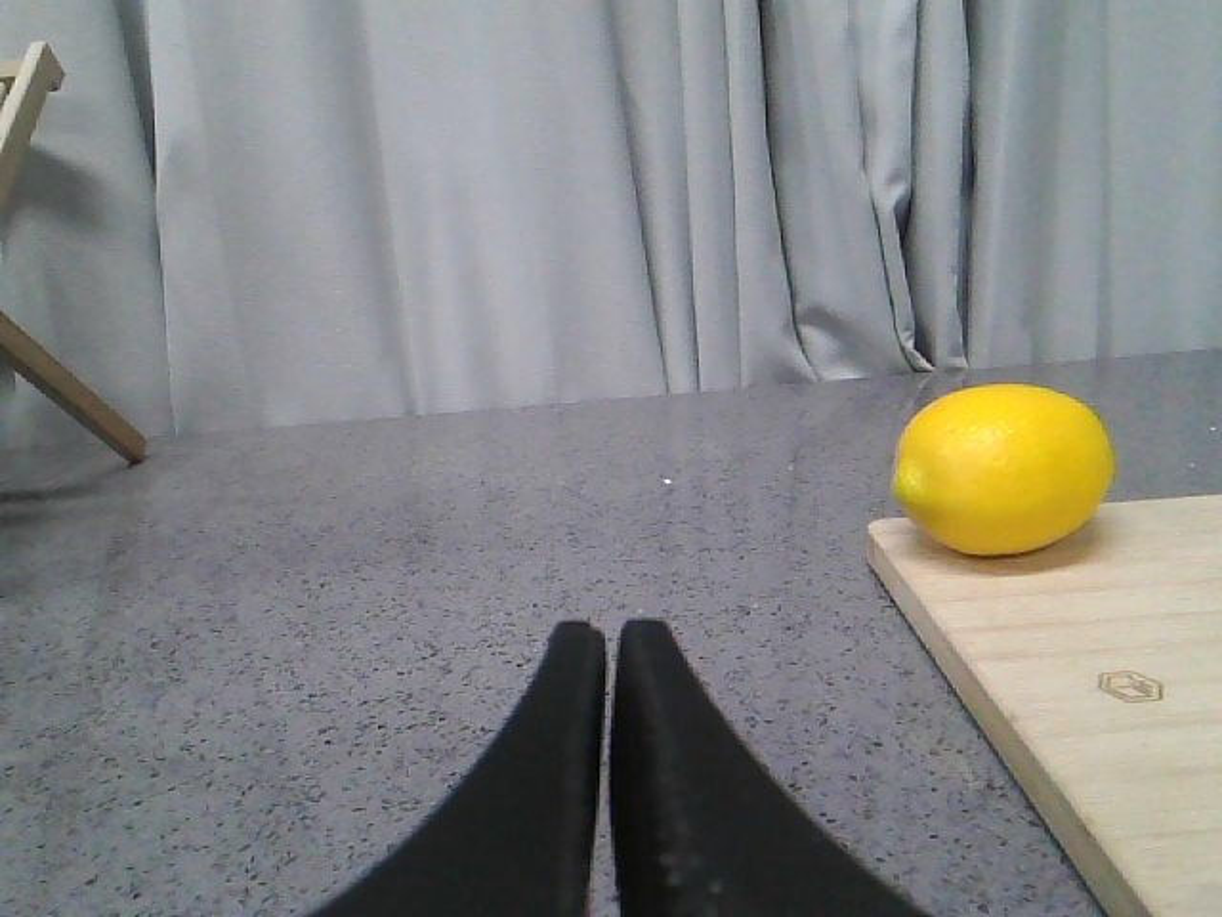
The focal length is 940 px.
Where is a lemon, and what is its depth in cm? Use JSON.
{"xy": [1003, 467], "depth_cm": 33.9}
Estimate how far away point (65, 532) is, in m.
0.542
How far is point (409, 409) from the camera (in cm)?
74.3
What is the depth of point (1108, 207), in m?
0.733
